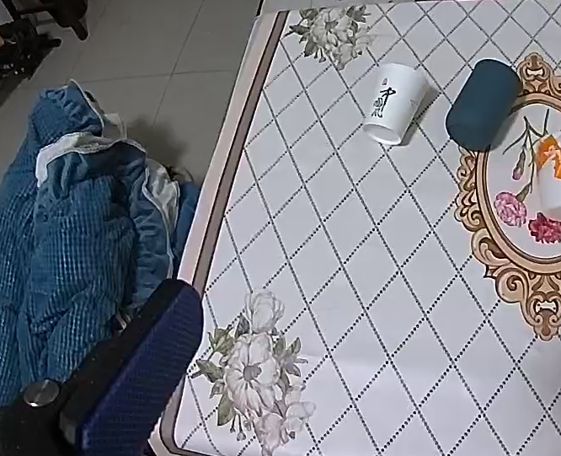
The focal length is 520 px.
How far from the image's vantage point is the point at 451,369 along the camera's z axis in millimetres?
527

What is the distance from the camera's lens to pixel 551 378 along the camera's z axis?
19.09 inches

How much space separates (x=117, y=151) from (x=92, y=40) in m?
1.412

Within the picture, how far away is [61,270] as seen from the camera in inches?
40.65

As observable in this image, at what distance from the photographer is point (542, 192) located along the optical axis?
533mm

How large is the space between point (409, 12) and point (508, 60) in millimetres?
192

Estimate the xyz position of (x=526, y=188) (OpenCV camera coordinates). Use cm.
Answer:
(30.1, -4.3, 58.3)

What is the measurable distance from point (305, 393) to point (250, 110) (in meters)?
0.421

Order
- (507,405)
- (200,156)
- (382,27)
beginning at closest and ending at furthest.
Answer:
(507,405), (382,27), (200,156)

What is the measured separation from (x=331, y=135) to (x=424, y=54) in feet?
0.636

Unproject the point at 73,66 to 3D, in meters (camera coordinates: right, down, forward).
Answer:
(-1.015, -0.700, 2.229)

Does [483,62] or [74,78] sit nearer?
[483,62]

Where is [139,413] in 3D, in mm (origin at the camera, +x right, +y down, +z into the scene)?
(-29, 37, 96)

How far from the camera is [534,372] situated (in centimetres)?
49.4

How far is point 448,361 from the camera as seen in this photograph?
53.2 cm

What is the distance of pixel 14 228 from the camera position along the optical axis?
118.7 cm

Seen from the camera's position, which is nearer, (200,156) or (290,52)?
(290,52)

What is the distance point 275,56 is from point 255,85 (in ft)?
0.214

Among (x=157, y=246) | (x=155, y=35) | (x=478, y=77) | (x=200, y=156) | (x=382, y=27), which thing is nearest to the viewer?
(x=478, y=77)

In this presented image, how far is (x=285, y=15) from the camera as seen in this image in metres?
0.844

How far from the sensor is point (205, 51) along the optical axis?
197.9 centimetres

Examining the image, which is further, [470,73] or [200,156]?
[200,156]

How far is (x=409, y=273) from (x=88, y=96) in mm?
1052
